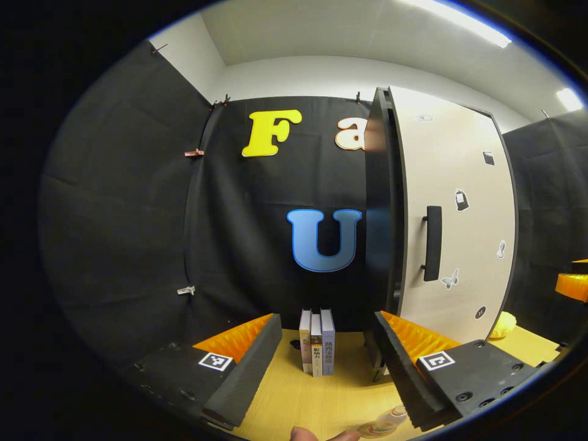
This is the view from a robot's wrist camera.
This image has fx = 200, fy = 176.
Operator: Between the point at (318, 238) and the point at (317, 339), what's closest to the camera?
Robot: point at (317, 339)
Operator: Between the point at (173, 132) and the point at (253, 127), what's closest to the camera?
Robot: point at (173, 132)
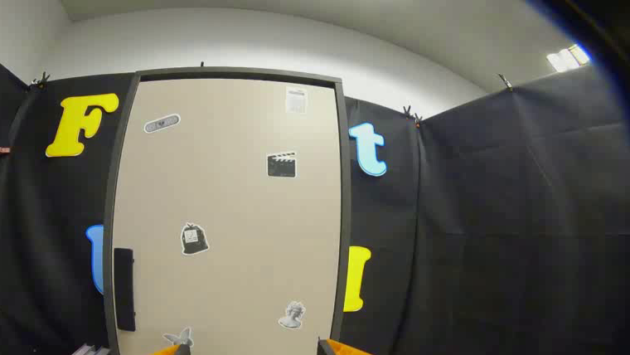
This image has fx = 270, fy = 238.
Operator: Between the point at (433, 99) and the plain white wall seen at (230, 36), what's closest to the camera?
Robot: plain white wall seen at (230, 36)
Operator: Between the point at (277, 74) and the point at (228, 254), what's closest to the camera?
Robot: point at (228, 254)
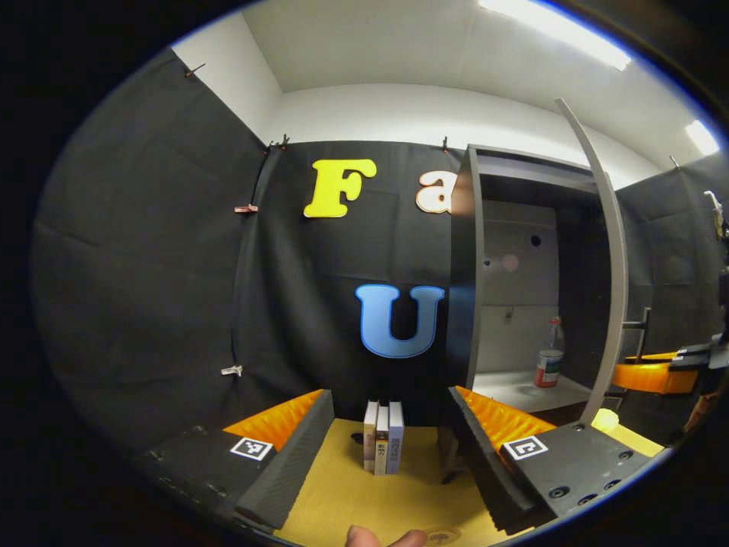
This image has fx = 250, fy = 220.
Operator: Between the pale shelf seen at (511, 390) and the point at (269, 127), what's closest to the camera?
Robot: pale shelf seen at (511, 390)
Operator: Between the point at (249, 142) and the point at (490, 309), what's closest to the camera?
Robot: point at (490, 309)
